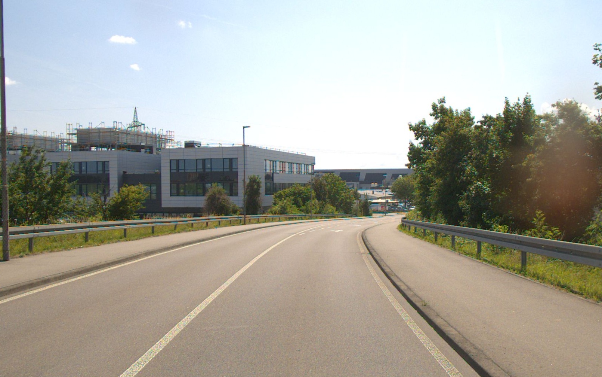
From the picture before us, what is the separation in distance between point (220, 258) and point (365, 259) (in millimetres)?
4181

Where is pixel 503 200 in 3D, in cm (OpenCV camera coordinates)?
(807, 47, 2391)

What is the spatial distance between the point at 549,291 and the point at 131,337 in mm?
6564

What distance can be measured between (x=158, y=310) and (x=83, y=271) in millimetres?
5080

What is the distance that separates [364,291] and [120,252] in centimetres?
964

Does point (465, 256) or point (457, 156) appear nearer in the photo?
point (465, 256)

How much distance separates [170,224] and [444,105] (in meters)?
28.7

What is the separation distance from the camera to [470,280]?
11217 mm

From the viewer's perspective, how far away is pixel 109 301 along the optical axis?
9420mm

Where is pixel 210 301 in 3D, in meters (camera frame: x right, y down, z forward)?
(-1.41, 1.68, 9.39)

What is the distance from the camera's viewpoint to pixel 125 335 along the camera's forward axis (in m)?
6.89

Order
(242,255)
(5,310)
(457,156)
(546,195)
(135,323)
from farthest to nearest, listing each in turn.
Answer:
(457,156) > (546,195) > (242,255) > (5,310) > (135,323)

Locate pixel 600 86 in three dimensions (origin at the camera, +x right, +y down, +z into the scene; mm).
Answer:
(7156, -2314, 14362)

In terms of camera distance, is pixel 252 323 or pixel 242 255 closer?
pixel 252 323

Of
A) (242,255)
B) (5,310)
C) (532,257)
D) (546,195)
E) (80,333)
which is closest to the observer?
(80,333)

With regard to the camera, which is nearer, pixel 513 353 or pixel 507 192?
pixel 513 353

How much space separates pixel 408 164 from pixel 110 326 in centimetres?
4653

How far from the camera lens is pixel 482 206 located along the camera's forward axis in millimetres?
28994

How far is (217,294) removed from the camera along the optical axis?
10.1m

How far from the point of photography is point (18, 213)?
24495 millimetres

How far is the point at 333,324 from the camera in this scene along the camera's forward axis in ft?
25.3

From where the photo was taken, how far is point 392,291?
10764 mm

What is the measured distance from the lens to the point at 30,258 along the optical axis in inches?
599
